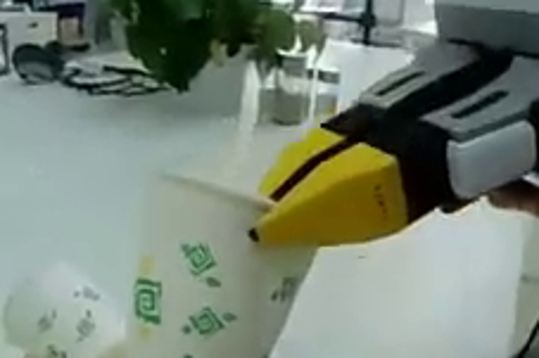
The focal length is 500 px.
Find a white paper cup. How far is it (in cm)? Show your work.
Location: (214, 292)
Edge pixels: (136, 283), (282, 322)
Span in the image = √((282 - 136)² + (322 - 283)²) = 151 px
Physical span ≈ 5.5 cm
Depth = focal length · physical span / span in the image = 500 · 5.5 / 151 = 18.2 cm
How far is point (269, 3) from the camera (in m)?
0.806
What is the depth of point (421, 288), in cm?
44.0
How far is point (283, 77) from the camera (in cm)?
87.3
